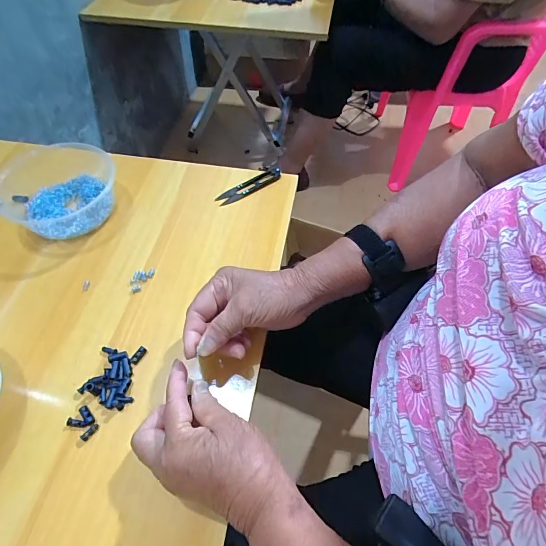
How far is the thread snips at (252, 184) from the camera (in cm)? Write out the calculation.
Endpoints: (216, 201), (278, 169)
Actual span ≈ 10.1 cm
Span in the image = √((278 - 216)² + (201 - 169)²) = 70 px
Focal length ≈ 350 px
Distance = focal length · actual span / span in the image = 350 · 10.1 / 70 = 50.5 cm
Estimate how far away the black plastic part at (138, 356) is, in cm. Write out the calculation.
Endpoints: (145, 347), (131, 363)
Actual span ≈ 2.3 cm
Span in the image = √((145 - 131)² + (363 - 347)²) = 21 px
Distance = focal length · actual span / span in the image = 350 · 2.3 / 21 = 38.3 cm
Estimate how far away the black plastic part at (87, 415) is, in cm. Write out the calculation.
Endpoints: (82, 406), (91, 424)
Actual span ≈ 1.9 cm
Span in the image = √((91 - 82)² + (424 - 406)²) = 20 px
Distance = focal length · actual span / span in the image = 350 · 1.9 / 20 = 33.2 cm
